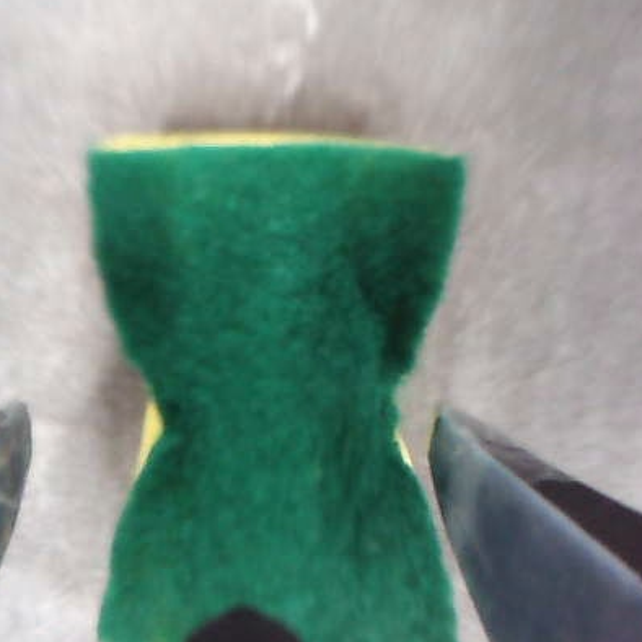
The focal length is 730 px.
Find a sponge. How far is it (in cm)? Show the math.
Position in the image: (274, 264)
Opposite edges: (270, 616), (277, 137)
Size in pixels = √((277 − 270)² + (616 − 137)²) = 479 px
True size ≈ 8.7 cm
Distance from the camera = focal length × true size ÷ size in pixels = 730 × 8.7 ÷ 479 = 13.3 cm
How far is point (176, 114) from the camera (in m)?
0.171
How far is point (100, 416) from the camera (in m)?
0.171
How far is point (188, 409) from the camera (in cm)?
13.8
